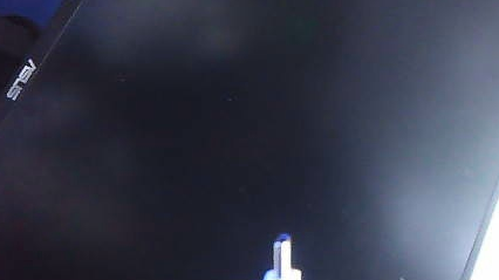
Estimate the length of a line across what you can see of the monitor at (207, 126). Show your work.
Actual size: about 34.4 cm
Edge pixels: (43, 65), (482, 228)
Apparent size = sqrt((482 - 43)^2 + (228 - 65)^2) = 468 px
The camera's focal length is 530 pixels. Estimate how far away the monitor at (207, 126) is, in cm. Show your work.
Distance = focal length * actual size / apparent size = 530 * 34.4 / 468 = 39.0 cm
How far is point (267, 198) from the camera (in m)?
0.387
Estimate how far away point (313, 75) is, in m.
0.407
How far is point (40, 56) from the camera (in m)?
0.392
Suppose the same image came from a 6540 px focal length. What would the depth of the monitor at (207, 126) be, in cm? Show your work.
Distance = focal length * actual size / apparent size = 6540 * 34.4 / 468 = 480.7 cm
